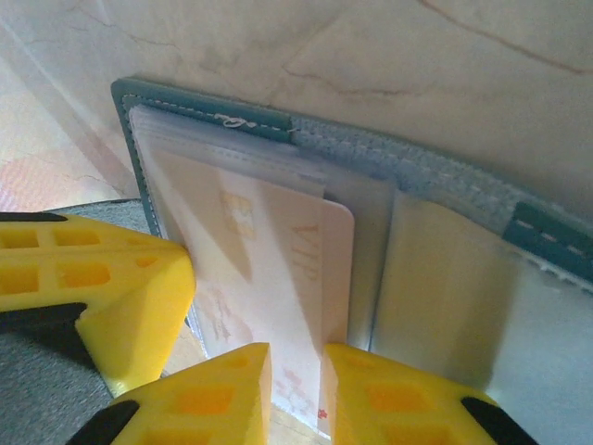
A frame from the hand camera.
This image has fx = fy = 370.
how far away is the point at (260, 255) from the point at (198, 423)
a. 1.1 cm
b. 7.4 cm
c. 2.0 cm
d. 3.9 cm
d
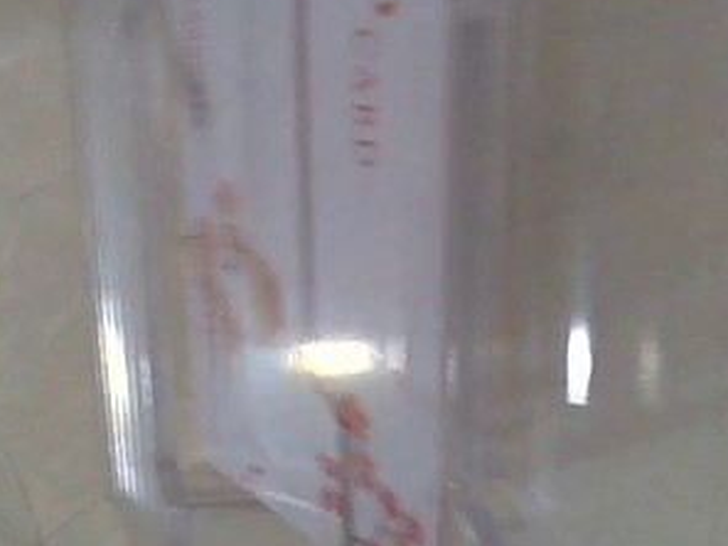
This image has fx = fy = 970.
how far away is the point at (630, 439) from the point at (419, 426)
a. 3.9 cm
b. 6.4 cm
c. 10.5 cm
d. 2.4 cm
b
